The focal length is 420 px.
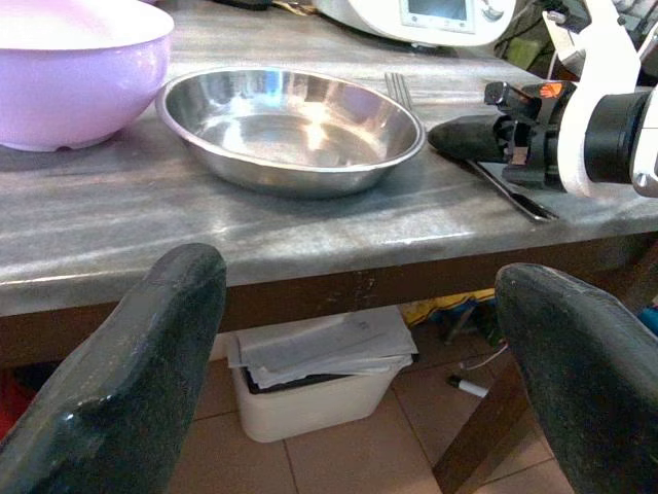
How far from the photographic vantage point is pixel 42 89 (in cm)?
18.2

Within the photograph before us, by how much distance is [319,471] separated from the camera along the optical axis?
824 millimetres

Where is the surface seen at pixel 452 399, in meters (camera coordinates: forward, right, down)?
(0.983, 0.286, 0.358)

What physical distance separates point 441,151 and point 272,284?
0.172 m

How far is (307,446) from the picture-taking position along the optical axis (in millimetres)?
859

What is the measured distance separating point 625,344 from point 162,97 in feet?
0.767

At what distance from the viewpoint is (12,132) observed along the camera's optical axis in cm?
20.0

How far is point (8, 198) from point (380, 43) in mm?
492

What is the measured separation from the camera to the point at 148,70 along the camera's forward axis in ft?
0.678

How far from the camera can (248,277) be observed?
0.195 m

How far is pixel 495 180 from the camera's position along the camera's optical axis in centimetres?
27.8

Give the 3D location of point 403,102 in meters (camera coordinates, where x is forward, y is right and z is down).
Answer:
(0.381, 0.066, -0.133)

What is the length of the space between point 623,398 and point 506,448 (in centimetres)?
71.8

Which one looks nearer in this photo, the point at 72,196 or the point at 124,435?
the point at 124,435

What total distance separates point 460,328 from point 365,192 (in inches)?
35.62

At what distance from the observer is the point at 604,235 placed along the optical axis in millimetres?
277

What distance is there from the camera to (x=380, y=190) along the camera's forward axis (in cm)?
25.2

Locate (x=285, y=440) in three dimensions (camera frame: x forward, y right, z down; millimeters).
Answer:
(861, -96, 398)

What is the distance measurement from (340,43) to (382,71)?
0.346 ft

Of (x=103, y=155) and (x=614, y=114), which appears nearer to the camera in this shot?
(x=614, y=114)

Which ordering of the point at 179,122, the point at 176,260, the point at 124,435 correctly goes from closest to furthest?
the point at 124,435 < the point at 176,260 < the point at 179,122

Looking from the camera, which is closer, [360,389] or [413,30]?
[413,30]

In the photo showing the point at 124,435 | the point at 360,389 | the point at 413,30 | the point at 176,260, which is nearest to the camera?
the point at 124,435
